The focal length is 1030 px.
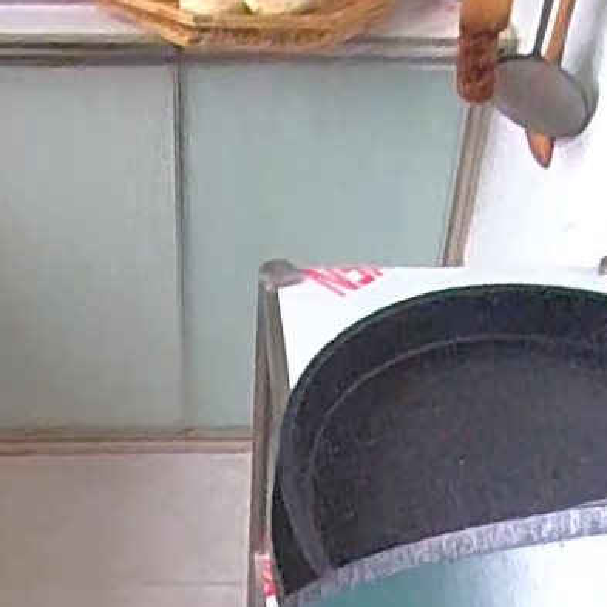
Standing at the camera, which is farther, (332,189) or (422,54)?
(332,189)

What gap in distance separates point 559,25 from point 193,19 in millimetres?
413

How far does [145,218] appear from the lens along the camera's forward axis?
1.617 metres

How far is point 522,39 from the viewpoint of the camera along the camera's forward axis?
130.9cm

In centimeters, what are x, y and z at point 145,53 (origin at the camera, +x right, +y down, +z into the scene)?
(-20.0, -31.7, 130.1)

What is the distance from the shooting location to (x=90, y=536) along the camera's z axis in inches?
70.06

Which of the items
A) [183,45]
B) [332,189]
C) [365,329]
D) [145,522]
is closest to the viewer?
[365,329]

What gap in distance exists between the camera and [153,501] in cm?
178.5

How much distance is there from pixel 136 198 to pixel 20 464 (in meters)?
0.543

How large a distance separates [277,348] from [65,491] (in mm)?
1018

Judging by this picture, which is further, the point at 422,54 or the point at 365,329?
the point at 422,54

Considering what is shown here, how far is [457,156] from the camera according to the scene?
1.554 m

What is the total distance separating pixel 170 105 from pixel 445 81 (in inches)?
14.67

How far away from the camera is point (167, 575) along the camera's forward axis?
1701 millimetres

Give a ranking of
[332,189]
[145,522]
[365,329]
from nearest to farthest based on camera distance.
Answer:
[365,329], [332,189], [145,522]

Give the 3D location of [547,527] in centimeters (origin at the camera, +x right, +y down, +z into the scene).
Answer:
(4.0, 3.7, 17.4)

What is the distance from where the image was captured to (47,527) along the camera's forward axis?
1783 mm

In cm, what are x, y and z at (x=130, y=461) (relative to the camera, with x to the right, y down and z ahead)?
(-30.5, 27.8, 179.9)

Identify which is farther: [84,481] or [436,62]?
[84,481]

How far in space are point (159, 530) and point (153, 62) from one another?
2.756ft

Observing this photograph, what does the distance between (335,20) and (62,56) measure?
0.369 m

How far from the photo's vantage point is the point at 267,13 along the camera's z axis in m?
1.188

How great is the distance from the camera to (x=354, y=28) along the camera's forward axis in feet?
4.150
